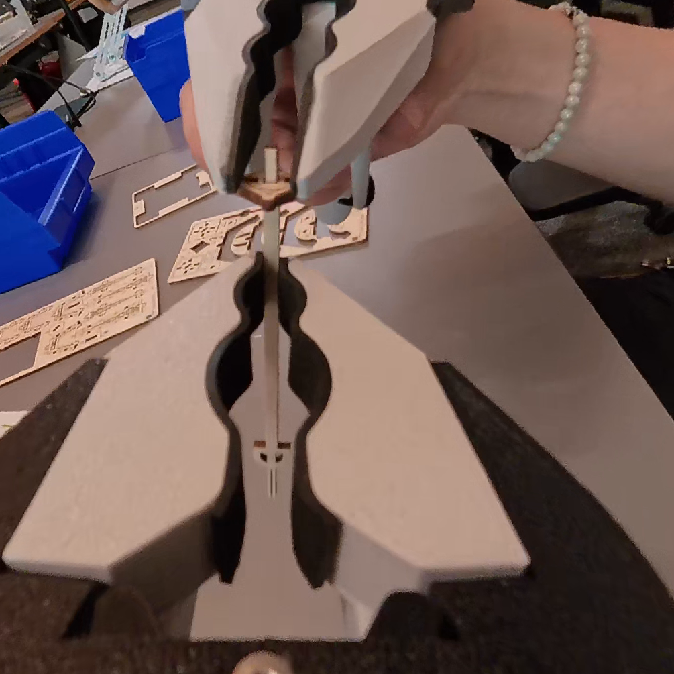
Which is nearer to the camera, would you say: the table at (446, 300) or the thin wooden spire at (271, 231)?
the thin wooden spire
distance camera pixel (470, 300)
32.2 centimetres
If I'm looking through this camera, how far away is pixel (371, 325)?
10.8 centimetres
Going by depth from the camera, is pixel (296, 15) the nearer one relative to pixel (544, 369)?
yes
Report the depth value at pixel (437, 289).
33.6 centimetres
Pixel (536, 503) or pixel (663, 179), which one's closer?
pixel (536, 503)
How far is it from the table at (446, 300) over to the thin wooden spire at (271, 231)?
22.1 centimetres
